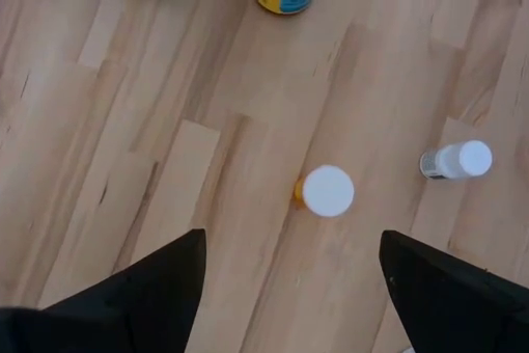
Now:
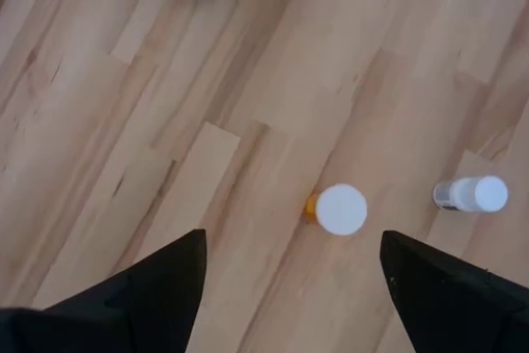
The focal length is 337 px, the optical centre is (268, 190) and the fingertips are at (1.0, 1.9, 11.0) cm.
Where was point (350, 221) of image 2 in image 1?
[339, 201]
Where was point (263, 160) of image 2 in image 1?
[246, 151]
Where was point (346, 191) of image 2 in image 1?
[332, 172]
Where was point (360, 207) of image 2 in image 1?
[347, 186]
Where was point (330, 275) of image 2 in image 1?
[325, 259]
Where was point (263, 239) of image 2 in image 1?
[255, 230]
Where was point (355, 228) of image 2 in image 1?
[344, 207]
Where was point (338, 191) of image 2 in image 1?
[323, 173]
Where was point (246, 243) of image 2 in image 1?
[238, 237]
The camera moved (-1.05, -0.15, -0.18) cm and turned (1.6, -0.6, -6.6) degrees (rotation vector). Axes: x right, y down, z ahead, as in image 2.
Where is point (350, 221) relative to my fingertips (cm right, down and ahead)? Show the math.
Same point in image 1: (339, 201)
Lens distortion: small
Corrected for the turn = (339, 201) rotated by (-1.6, 0.6, 6.6) degrees = (341, 219)
Disparity in x = 341 − 350 = -9 px, too small to triangulate
Depth ≈ 29.5 cm
Right of the camera = (x − centre x) × depth / focal length = (350 − 268) × 29.5 / 337 = 7.2 cm
Down from the camera = (y − centre y) × depth / focal length = (221 − 190) × 29.5 / 337 = 2.7 cm
Offset = (right, down, depth) − fingertips = (7.2, 2.7, 29.5) − (1.0, 1.9, 11.0) = (6.2, 0.8, 18.5) cm
Between the fingers? no
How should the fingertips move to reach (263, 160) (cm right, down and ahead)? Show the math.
Same point in image 1: (246, 151)
Lens distortion: small
Corrected for the turn = (246, 151) rotated by (-1.6, 0.6, 6.6) degrees = (254, 158)
Disparity in x = 254 − 263 = -9 px, too small to triangulate
Depth ≈ 35.9 cm
Right of the camera = (x − centre x) × depth / focal length = (263 − 268) × 35.9 / 337 = -0.5 cm
Down from the camera = (y − centre y) × depth / focal length = (160 − 190) × 35.9 / 337 = -3.2 cm
Offset = (right, down, depth) − fingertips = (-0.5, -3.2, 35.9) − (1.0, 1.9, 11.0) = (-1.5, -5.1, 24.9) cm
Between the fingers? no
